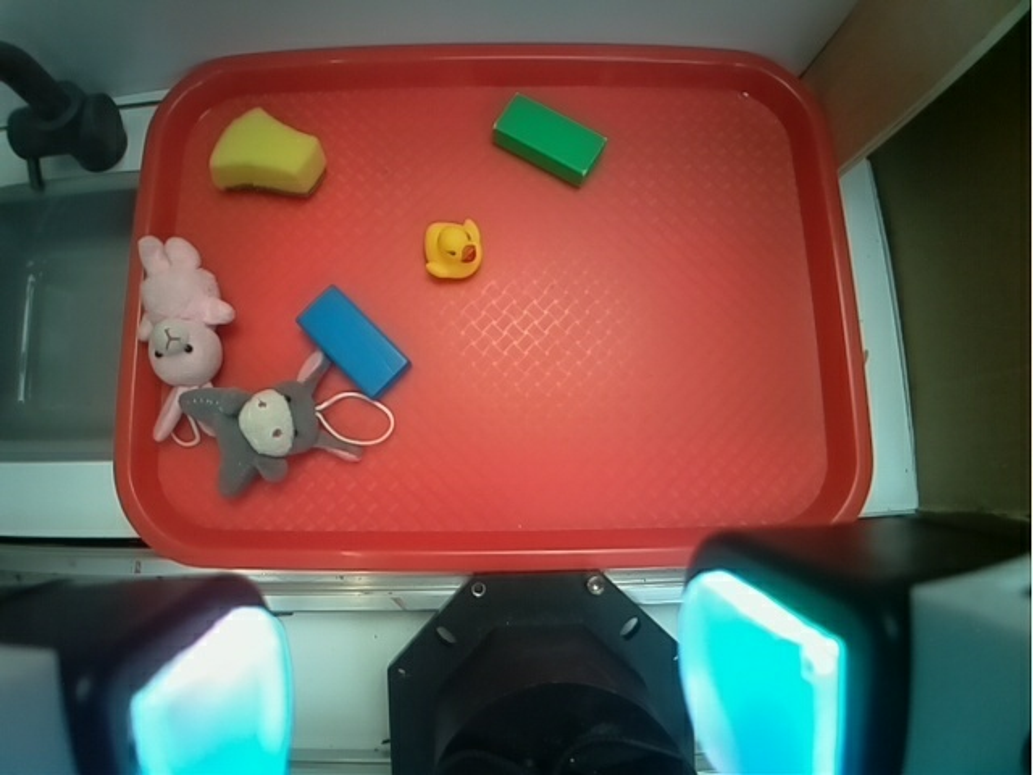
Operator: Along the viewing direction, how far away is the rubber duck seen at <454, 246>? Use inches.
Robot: 11.0 in
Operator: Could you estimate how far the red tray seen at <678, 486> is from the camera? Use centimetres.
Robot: 28.2 cm
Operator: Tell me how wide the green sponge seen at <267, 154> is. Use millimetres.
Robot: 39 mm
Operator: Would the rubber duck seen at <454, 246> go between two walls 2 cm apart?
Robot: no
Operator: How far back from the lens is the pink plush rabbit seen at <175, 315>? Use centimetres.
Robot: 26.2 cm
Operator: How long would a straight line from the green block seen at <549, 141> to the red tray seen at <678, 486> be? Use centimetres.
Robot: 20.2 cm
